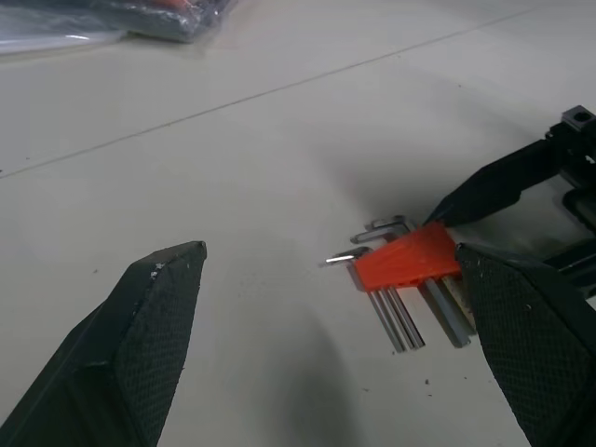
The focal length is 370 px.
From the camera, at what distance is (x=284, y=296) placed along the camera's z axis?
150 mm

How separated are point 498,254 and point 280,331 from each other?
83 mm

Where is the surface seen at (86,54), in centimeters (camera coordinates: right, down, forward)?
(-16.9, -13.7, 28.8)

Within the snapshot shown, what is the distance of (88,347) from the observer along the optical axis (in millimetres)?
57

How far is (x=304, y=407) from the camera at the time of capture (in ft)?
0.40

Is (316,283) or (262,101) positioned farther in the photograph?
(262,101)

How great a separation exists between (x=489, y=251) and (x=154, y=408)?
0.263 feet

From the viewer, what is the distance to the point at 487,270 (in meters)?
0.09

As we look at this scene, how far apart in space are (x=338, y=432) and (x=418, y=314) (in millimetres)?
56

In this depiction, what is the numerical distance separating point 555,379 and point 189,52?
31.5cm

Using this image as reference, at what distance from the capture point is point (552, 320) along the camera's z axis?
6.3 centimetres

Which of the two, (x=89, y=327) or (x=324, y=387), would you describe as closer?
(x=89, y=327)

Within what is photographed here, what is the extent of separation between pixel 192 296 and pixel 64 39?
11.96 inches

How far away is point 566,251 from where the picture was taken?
0.14 metres

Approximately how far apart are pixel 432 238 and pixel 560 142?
0.232ft

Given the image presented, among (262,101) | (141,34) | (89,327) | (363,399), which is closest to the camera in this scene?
(89,327)

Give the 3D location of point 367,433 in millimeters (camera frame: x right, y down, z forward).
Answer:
(22, 66, 116)

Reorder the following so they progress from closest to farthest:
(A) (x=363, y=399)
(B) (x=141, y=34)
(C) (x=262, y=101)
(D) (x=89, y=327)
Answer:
(D) (x=89, y=327) → (A) (x=363, y=399) → (C) (x=262, y=101) → (B) (x=141, y=34)

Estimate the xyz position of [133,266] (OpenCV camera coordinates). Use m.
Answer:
(-0.034, 0.008, 0.075)

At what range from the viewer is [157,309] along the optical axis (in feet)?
0.23

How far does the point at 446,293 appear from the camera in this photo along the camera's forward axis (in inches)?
6.09

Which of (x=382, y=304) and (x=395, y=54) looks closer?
(x=382, y=304)

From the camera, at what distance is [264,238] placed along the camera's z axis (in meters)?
0.17
